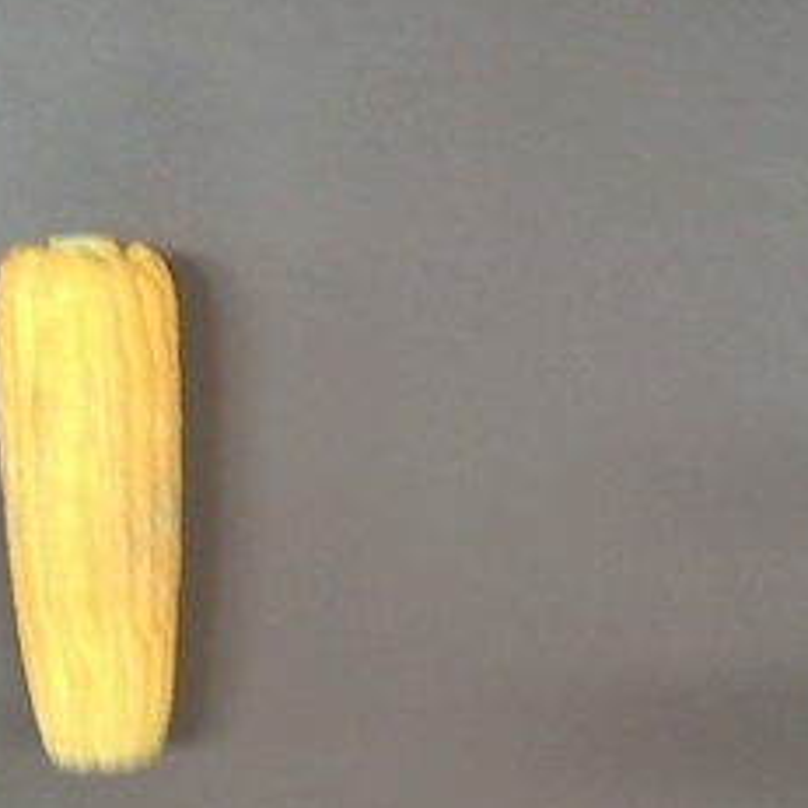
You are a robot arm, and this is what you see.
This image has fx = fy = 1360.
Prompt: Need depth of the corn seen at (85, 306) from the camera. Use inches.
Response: About 14.5 in.

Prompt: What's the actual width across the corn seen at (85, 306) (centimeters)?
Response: About 4.9 cm.

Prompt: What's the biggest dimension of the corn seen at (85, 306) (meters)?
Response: About 0.154 m.

